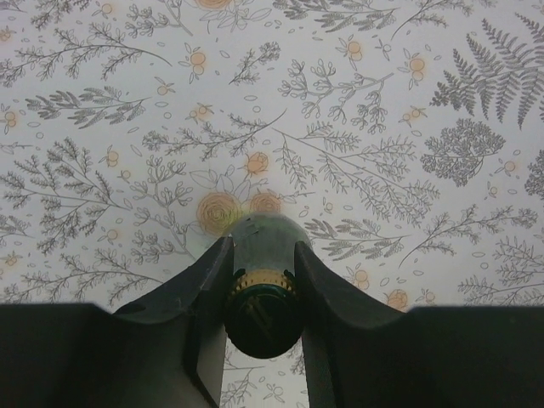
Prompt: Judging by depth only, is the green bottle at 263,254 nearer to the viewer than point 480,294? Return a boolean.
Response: true

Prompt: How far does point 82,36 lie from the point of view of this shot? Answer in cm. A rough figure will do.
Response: The depth is 30 centimeters.

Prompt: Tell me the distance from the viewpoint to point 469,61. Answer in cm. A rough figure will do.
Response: About 29 centimeters.

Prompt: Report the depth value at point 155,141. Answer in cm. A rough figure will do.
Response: 30 centimeters from the camera.

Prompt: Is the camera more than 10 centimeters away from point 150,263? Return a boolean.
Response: true

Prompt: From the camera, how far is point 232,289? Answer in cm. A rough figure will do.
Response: It's roughly 11 centimeters from the lens.

